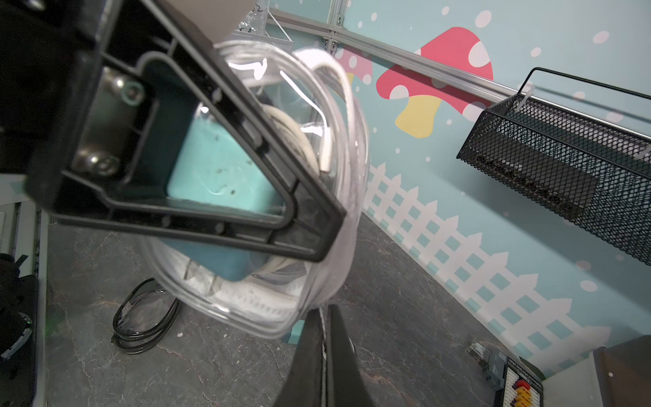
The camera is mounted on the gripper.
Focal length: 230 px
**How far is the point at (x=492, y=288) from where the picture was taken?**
550 millimeters

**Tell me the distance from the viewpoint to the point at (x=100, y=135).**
62 millimeters

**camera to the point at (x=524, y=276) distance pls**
497 millimeters

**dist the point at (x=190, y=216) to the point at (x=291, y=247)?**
33 millimeters

